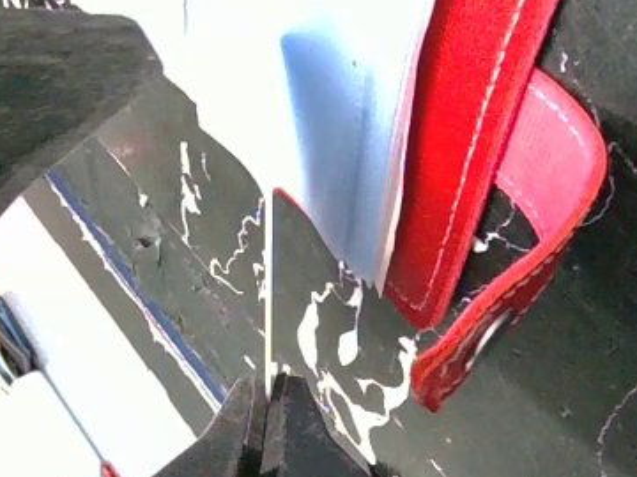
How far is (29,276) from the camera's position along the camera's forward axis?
55.2 cm

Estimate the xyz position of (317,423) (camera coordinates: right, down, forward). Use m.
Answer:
(0.000, 0.027, 0.112)

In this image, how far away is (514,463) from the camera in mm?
157

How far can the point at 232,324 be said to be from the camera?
0.260m

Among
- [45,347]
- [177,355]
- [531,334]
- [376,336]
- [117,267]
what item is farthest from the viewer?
[45,347]

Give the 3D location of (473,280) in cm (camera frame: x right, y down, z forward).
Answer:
(2.9, 0.8, 14.6)

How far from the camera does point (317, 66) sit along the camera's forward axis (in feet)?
0.489

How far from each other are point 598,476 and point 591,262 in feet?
0.145

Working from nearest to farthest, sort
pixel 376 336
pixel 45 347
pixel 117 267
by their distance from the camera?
1. pixel 376 336
2. pixel 117 267
3. pixel 45 347

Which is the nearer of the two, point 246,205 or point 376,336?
point 376,336

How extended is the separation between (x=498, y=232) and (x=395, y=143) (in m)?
0.024

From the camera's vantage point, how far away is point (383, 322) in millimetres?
179

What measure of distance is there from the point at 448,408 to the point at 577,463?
0.115ft

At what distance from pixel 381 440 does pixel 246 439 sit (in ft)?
0.348

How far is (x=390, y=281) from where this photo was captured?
6.29 inches

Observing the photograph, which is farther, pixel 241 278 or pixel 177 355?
pixel 177 355

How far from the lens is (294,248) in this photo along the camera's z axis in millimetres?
200

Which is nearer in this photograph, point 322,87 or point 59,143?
point 59,143

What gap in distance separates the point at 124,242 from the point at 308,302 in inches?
5.64

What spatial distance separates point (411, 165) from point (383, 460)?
3.92 inches

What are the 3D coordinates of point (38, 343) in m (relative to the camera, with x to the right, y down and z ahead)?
(-0.243, 0.092, 0.656)

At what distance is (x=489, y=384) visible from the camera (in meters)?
0.155

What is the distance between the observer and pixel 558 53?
0.368 ft
